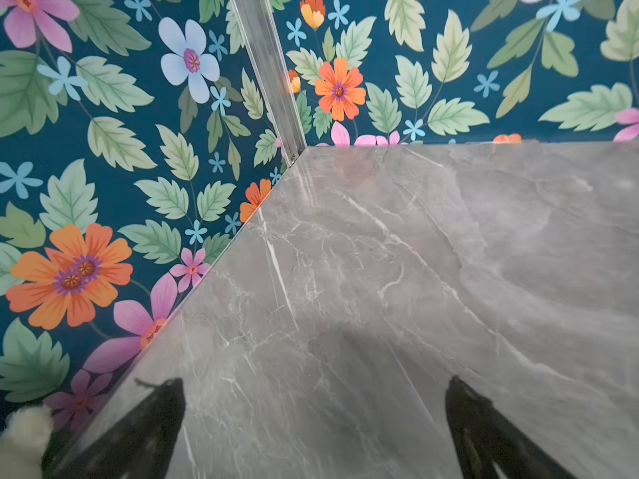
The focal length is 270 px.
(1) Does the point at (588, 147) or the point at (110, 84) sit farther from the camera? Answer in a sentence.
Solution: Looking at the point at (588, 147) and the point at (110, 84), the one further back is the point at (588, 147).
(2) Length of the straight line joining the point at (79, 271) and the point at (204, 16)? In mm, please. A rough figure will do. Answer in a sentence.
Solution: As the crow flies, the point at (79, 271) to the point at (204, 16) is 330 millimetres.
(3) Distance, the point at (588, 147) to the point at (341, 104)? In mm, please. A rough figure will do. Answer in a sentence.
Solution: Going straight from the point at (588, 147) to the point at (341, 104) covers 326 millimetres.
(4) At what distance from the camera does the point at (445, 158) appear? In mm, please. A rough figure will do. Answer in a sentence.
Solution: In camera coordinates, the point at (445, 158) has a depth of 367 millimetres.
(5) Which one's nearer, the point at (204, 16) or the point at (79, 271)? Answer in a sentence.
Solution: Between the point at (204, 16) and the point at (79, 271), the lens is nearest to the point at (79, 271).
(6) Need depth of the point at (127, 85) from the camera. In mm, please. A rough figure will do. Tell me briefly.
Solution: The point at (127, 85) is at a depth of 287 millimetres.
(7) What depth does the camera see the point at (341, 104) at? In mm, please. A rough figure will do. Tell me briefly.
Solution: The depth of the point at (341, 104) is 443 millimetres.
